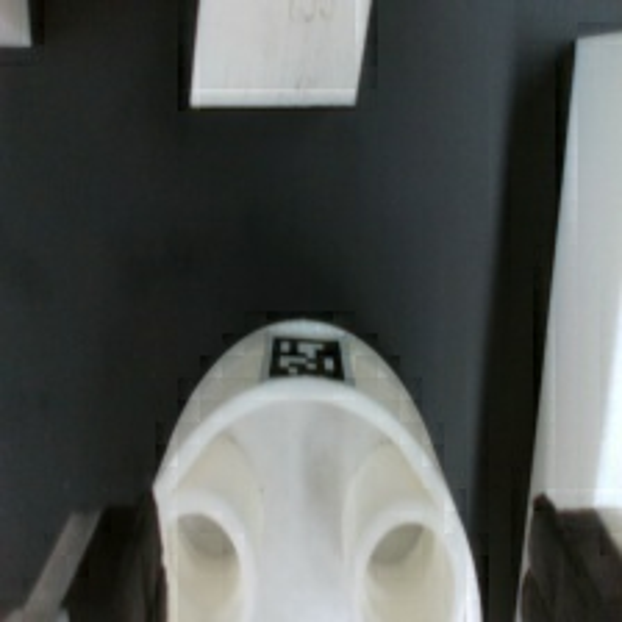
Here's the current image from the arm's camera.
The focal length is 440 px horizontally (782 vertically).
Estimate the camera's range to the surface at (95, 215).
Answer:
13.1 cm
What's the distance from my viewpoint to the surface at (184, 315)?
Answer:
13.6 cm
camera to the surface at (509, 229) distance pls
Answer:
13.4 cm
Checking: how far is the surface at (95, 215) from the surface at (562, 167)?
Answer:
13.9 cm
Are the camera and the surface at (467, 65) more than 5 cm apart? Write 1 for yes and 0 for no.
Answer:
1
